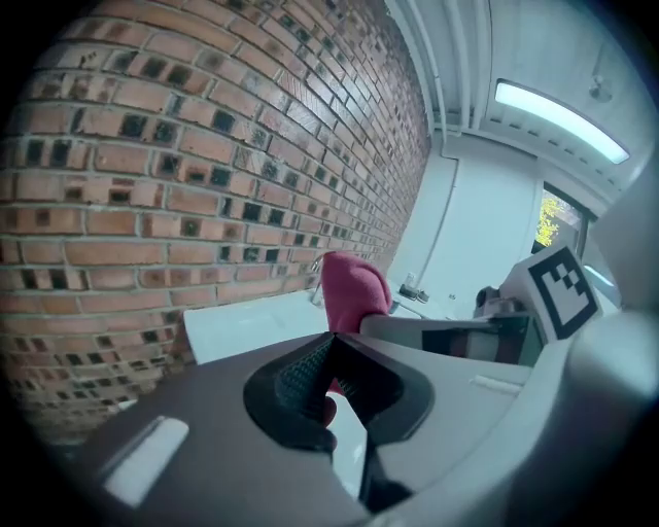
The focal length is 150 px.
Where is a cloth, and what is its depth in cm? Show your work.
Location: (353, 290)
Edge pixels: (324, 296), (387, 284)
Size in pixels = √((387 - 324)² + (296 - 284)²) = 64 px
Actual size ≈ 6.9 cm
Distance from the camera = focal length × actual size / size in pixels = 150 × 6.9 / 64 = 16.2 cm
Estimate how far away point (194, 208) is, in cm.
25.6
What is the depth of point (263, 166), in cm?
33.1
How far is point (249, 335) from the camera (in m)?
0.38
